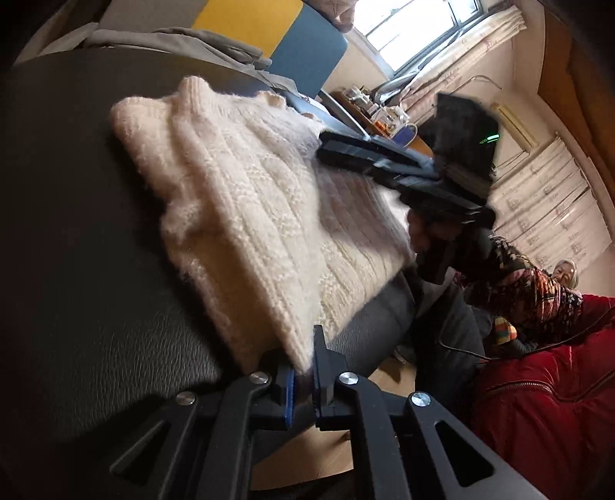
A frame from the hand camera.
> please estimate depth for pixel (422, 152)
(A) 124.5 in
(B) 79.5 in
(B)
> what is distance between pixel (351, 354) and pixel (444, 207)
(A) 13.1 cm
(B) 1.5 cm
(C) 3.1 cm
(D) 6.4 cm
(A)
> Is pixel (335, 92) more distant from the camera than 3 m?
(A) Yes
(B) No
(B)
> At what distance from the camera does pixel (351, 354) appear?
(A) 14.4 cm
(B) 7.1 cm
(A)
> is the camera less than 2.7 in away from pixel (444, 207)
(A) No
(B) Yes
(A)
